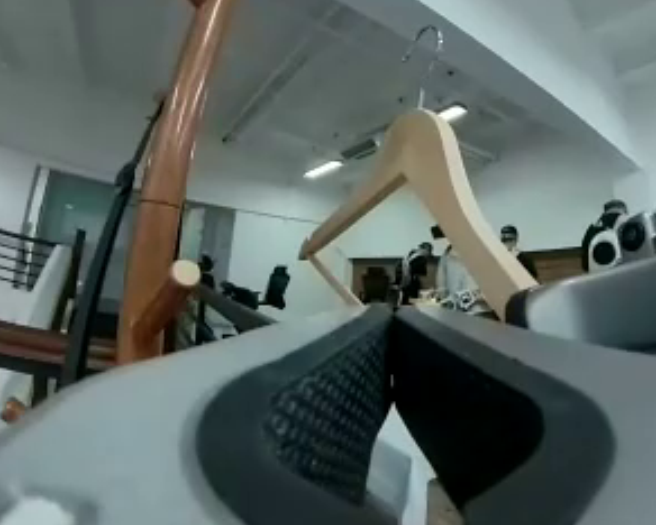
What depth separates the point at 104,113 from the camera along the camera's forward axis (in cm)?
433.1

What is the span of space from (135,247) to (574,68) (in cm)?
262.9

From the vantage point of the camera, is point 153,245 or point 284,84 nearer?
point 153,245

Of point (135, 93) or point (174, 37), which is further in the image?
point (135, 93)

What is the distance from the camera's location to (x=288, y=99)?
393.7 cm

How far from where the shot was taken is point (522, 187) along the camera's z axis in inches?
143.51

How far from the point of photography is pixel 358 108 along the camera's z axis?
13.039 ft

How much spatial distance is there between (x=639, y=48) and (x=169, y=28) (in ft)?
15.43

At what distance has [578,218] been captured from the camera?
306.5 cm

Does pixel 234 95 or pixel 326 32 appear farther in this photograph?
pixel 234 95

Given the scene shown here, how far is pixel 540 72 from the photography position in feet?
4.51

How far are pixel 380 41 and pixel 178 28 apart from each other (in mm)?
1993

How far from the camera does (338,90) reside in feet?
11.78

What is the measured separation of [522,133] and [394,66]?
1.96 metres

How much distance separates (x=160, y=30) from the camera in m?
2.70

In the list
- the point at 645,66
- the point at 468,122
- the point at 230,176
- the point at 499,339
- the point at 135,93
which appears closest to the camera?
the point at 499,339

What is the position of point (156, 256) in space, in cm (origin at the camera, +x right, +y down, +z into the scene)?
(-12.0, 0.1, 23.9)

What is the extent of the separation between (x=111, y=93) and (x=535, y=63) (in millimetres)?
5372

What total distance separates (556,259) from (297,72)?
11.403 feet

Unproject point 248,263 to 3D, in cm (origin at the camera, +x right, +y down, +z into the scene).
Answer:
(-131.3, 4.4, 579.8)

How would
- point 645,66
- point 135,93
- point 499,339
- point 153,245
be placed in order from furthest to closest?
point 135,93
point 645,66
point 153,245
point 499,339

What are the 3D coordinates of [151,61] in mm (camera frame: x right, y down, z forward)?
(-2142, -2131, 3298)

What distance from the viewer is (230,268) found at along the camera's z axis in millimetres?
5725
